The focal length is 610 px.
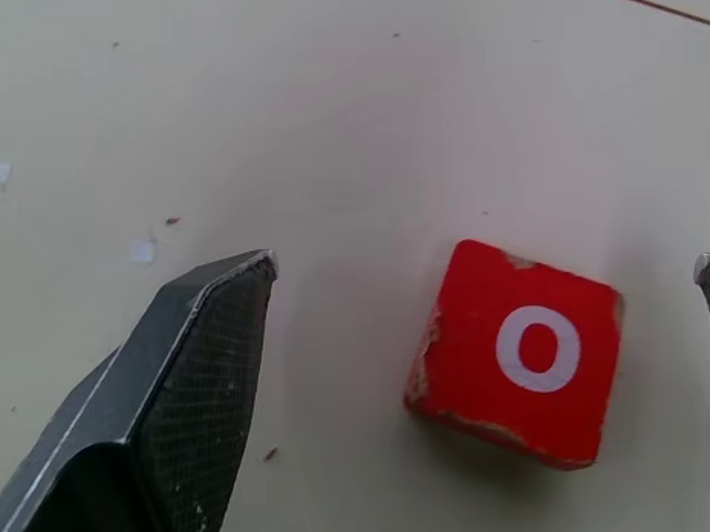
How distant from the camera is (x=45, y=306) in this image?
11.1 centimetres

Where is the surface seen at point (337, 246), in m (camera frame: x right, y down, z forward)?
(-0.003, -0.004, 0.117)

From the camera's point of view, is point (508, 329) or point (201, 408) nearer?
point (201, 408)

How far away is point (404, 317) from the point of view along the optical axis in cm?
11.3

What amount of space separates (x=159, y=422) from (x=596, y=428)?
0.066 meters

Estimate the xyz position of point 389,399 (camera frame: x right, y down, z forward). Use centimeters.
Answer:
(0.6, 2.3, 10.7)

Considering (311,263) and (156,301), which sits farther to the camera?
(311,263)

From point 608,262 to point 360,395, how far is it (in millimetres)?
56

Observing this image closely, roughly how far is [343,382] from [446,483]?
0.079ft

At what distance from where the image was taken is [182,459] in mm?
67

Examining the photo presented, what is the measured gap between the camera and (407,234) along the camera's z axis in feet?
0.393

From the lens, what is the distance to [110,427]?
0.197 feet

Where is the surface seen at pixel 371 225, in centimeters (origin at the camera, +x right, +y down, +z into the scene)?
(0.3, -0.8, 12.0)

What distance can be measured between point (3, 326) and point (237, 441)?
0.055m

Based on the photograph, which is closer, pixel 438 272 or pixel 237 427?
pixel 237 427

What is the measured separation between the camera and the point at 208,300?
0.250ft

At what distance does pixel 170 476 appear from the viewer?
64 millimetres

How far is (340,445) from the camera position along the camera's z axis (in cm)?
10.3

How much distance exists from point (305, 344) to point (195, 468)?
0.137 feet

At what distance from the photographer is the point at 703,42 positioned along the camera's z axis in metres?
0.151

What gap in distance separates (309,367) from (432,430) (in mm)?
24
